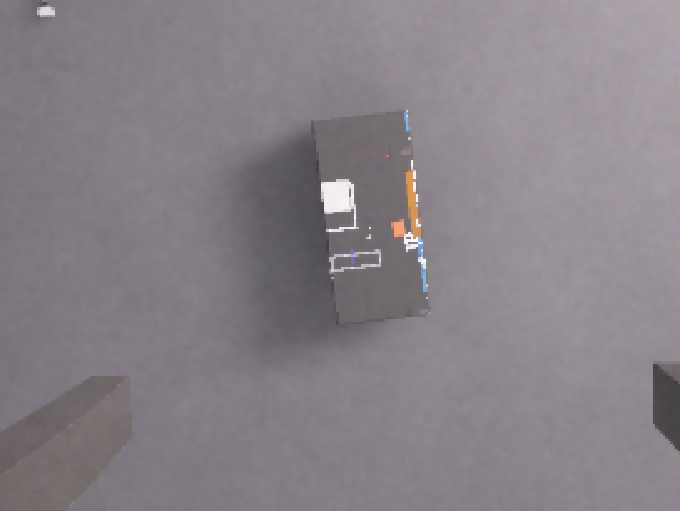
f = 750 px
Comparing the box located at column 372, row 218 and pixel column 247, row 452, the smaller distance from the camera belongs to the box located at column 372, row 218.
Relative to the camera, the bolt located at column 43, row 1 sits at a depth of 41 cm.
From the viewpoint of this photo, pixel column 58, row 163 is 43 cm away.
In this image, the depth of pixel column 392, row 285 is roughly 39 cm.
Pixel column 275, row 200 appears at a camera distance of 43 cm.
